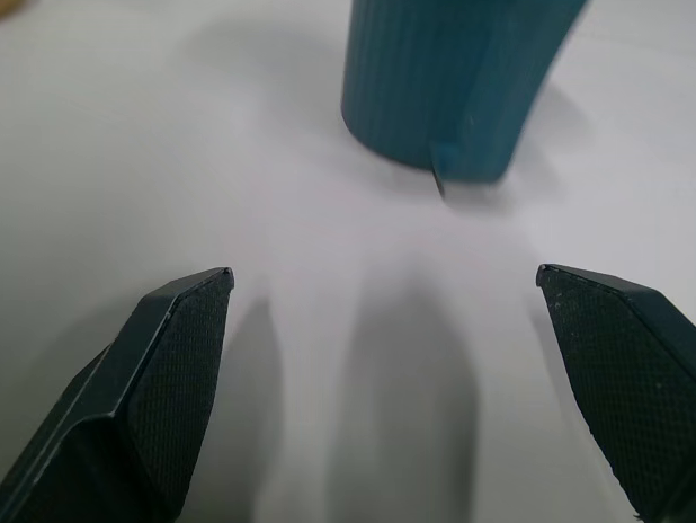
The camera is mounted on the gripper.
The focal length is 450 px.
> Estimate how far from the lens pixel column 634, row 324 is.
Options: 3 in | 1 in
3 in
> Estimate how far from the lens pixel column 241, row 310 is.
Options: 5 in | 6 in | 2 in | 3 in
5 in
> Estimate how far from the lens the mug near column 457, row 80 is. [inches] Roughly is fine.
5 in
> Estimate how far from the lens pixel column 319, row 479 is.
Options: 1 in | 4 in | 2 in
4 in
